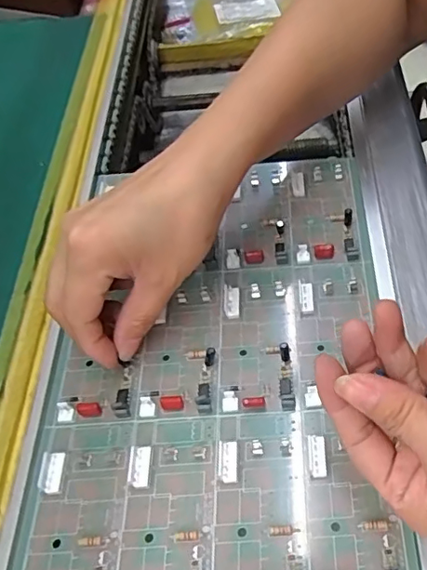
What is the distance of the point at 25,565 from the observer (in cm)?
26.6

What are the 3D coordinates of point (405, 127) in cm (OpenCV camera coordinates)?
(14.2, -11.4, 37.9)

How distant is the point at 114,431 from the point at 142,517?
49mm

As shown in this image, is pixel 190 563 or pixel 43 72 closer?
pixel 190 563

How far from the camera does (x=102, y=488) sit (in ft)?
0.925

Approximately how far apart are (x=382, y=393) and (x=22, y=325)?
216mm

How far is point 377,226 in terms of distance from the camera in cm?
33.8

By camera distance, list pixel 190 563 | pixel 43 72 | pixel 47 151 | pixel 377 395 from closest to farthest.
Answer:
pixel 377 395 → pixel 190 563 → pixel 47 151 → pixel 43 72

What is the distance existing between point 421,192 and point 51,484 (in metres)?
0.276

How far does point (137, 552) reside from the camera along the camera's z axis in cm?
26.0

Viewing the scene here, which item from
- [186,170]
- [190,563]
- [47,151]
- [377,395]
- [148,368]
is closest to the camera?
[377,395]

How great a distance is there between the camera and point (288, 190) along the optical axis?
0.377m

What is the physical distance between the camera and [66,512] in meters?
0.278

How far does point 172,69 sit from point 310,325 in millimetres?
439

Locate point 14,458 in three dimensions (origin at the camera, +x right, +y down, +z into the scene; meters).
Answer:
(-0.098, 0.090, 0.294)

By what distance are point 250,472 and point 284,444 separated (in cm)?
2.2

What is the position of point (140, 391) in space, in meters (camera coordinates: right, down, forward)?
(-0.038, 0.060, 0.308)

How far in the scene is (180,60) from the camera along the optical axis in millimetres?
640

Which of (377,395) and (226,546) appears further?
(226,546)

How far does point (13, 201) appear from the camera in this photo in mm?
394

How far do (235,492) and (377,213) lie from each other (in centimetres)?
19.5

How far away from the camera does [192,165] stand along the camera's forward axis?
0.917ft

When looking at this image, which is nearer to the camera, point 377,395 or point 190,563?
point 377,395
